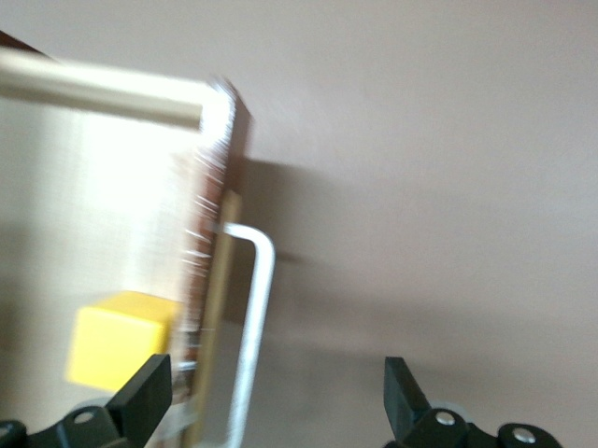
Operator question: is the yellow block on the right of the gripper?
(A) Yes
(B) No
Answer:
B
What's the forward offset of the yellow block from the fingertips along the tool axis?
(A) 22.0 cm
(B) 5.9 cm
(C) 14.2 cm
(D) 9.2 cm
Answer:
B
